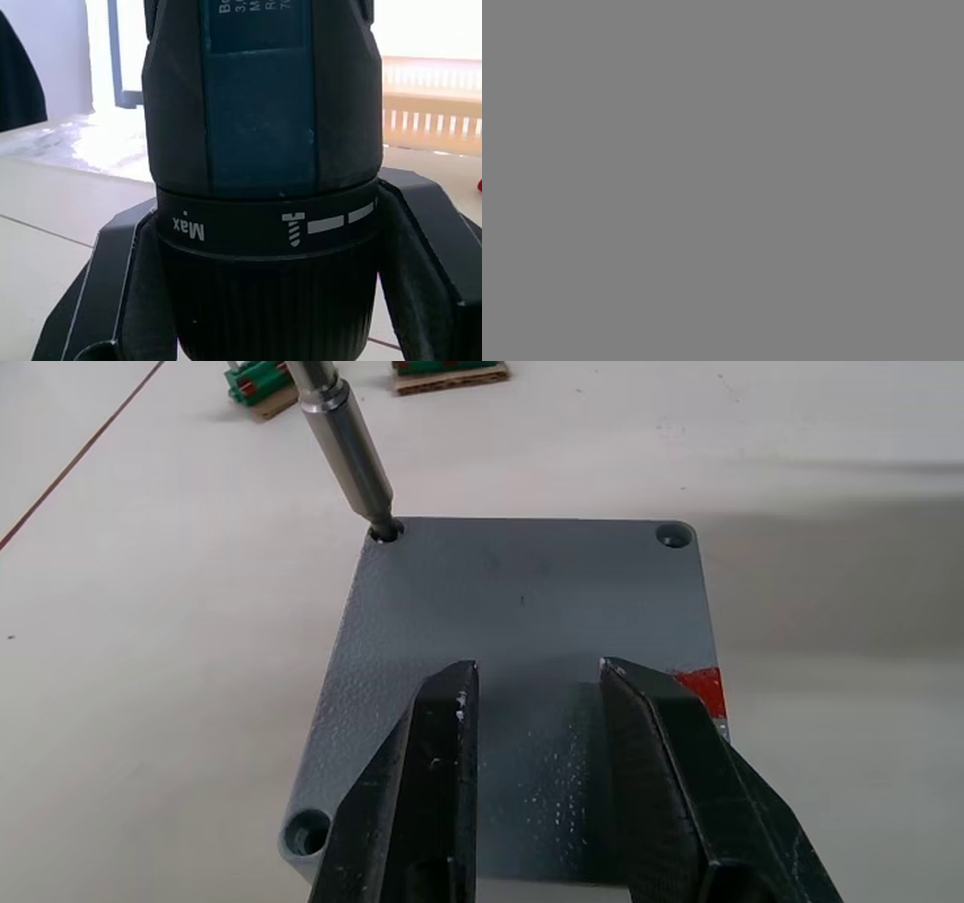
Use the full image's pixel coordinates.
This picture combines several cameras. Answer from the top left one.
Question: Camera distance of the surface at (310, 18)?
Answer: 6.7 centimeters, roughly.

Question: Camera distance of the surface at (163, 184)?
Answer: 7.7 centimeters, roughly.

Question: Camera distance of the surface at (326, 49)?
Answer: 6.8 centimeters, roughly.

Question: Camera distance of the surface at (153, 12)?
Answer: 7.1 centimeters, roughly.

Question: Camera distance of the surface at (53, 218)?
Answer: 37.9 centimeters, roughly.

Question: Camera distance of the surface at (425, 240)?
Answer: 7.0 centimeters, roughly.

